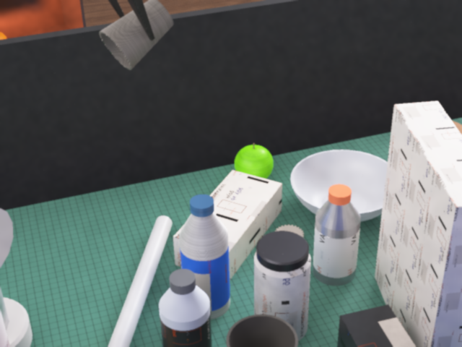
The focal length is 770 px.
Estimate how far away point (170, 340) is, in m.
0.910
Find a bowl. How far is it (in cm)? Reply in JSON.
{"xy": [341, 171], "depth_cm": 126.3}
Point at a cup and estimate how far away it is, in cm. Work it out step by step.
Location: (136, 34)
Edges: (111, 54), (161, 4)
Apparent size = √((161 − 111)² + (54 − 4)²) = 71 px
Physical size ≈ 10.9 cm
Depth = focal length × physical size / apparent size = 770 × 10.9 / 71 = 118.2 cm
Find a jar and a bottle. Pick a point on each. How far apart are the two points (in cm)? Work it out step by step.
Jar: pixel (283, 278), depth ≈ 90.9 cm
Bottle: pixel (336, 238), depth ≈ 102.1 cm
Difference in the image plane ≈ 8.7 cm
Depth difference = 102.1 − 90.9 = 11.2 cm
Straight-line distance = √(difference in the image plane² + depth difference²) = √(8.7² + 11.2²) = 14.2 cm
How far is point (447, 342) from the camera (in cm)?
86.6
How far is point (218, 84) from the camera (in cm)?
136.5
